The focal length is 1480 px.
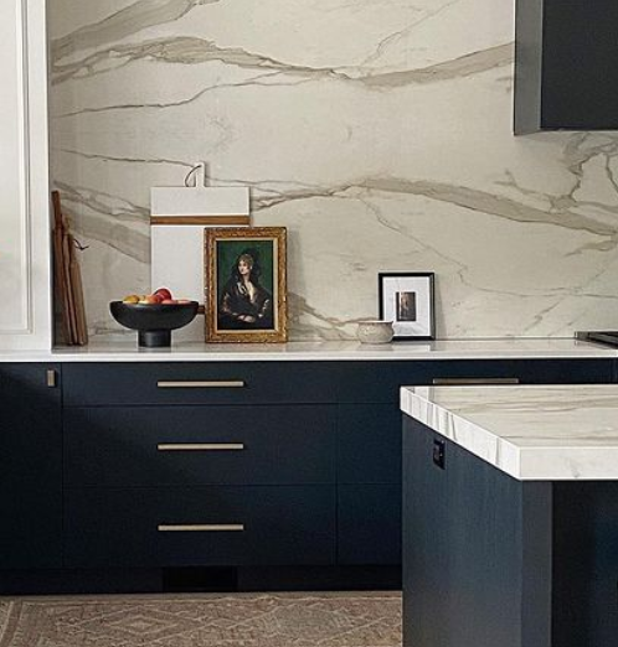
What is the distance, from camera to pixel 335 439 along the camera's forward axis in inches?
185

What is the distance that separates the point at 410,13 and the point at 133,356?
5.24 ft

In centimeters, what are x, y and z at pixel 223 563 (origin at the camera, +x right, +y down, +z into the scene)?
(-27, 77, 471)

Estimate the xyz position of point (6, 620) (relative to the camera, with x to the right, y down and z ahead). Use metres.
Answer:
(-0.91, 0.90, 4.43)

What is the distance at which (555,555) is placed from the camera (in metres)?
2.90

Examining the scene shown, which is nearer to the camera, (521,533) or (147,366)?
(521,533)

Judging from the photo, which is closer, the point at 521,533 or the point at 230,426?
the point at 521,533

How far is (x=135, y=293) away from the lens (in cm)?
514

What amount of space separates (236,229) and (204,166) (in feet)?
0.84

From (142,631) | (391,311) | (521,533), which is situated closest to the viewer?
(521,533)

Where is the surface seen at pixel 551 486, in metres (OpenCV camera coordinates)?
(0.42, 0.28, 2.60)

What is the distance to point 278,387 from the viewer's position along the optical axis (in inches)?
184

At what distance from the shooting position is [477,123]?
5.24 metres

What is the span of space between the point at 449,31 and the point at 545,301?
101 cm

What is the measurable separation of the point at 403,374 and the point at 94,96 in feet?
4.78

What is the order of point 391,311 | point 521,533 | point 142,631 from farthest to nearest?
point 391,311 → point 142,631 → point 521,533

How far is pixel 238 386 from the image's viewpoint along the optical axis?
467 cm

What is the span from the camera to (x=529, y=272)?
17.4 ft

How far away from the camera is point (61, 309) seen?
4.96m

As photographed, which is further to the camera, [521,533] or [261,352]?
[261,352]

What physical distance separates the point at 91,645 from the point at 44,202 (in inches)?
56.8

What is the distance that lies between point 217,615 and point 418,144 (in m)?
1.81

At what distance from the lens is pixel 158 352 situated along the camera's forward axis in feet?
15.3
